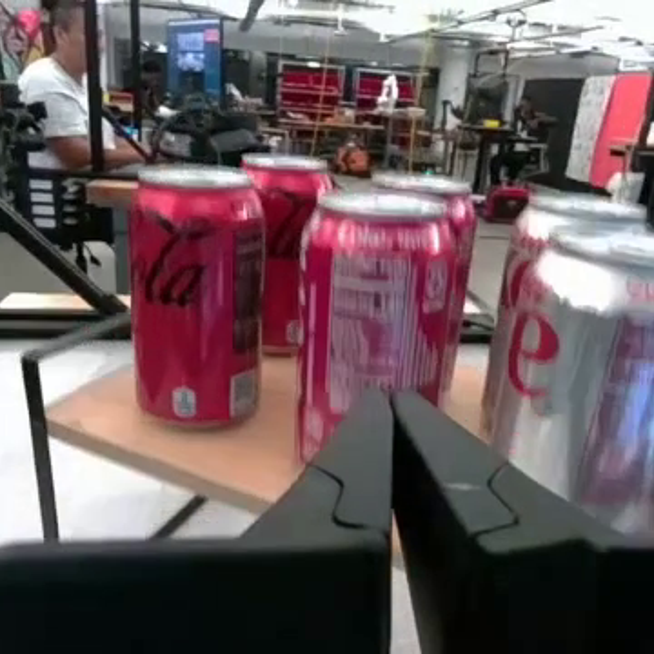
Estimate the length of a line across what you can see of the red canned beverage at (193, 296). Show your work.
Physical size ≈ 5.9 cm
Opposite edges: (133, 296), (258, 296)
Size in pixels = 258 - 133 = 125 px
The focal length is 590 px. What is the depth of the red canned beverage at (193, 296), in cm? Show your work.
Distance = focal length · physical size / size in pixels = 590 · 5.9 / 125 = 27.8 cm
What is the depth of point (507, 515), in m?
0.064
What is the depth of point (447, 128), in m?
4.541
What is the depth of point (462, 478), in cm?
7.4
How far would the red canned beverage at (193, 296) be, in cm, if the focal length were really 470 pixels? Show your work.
Distance = focal length · physical size / size in pixels = 470 · 5.9 / 125 = 22.2 cm
